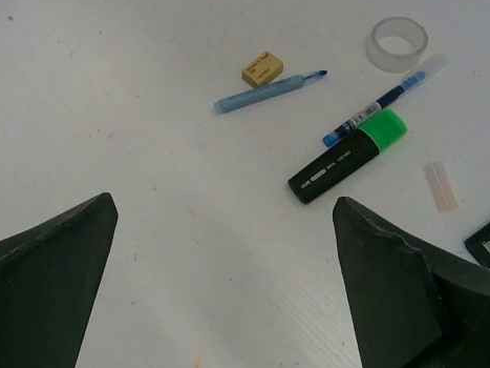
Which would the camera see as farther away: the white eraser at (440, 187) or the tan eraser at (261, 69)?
tan eraser
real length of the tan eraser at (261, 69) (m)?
0.036
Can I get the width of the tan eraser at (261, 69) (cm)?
2.5
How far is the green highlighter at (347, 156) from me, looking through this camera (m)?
0.319
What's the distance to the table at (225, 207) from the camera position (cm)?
32.2
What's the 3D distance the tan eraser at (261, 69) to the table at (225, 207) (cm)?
12.9
